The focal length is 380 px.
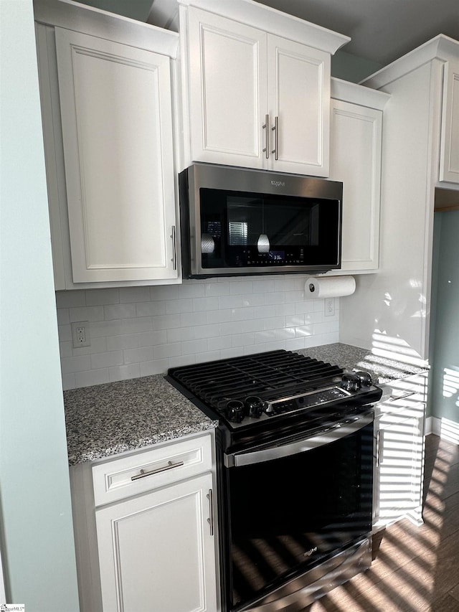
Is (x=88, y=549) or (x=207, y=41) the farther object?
(x=207, y=41)

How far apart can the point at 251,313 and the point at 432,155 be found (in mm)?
1239

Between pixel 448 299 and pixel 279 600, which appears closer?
pixel 279 600

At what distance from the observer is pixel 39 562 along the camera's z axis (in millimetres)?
1029

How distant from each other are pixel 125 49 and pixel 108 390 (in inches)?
54.8

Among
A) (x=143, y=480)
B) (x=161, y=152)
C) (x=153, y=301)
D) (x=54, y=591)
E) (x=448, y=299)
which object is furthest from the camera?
(x=448, y=299)

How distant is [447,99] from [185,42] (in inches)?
52.5

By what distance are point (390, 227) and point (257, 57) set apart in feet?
3.71

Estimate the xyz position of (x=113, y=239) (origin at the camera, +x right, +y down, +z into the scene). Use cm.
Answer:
(-45, -26, 147)

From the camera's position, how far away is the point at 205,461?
54.9 inches

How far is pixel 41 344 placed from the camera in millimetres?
967

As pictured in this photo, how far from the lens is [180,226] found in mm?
1597

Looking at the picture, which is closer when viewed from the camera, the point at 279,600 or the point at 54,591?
the point at 54,591

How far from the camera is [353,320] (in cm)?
244

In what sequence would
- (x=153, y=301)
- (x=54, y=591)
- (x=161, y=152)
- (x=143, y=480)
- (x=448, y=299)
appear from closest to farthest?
(x=54, y=591) → (x=143, y=480) → (x=161, y=152) → (x=153, y=301) → (x=448, y=299)

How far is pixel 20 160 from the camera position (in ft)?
2.98

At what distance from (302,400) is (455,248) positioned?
6.97 ft

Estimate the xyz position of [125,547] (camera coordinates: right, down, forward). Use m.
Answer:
(-0.35, 0.81, 1.26)

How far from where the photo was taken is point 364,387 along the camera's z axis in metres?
1.70

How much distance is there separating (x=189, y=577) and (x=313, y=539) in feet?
1.83

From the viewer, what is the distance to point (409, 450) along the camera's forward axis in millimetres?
2023

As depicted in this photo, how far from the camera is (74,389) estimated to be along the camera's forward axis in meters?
1.72

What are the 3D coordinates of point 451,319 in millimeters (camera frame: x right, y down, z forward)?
(1745, 107, 2961)
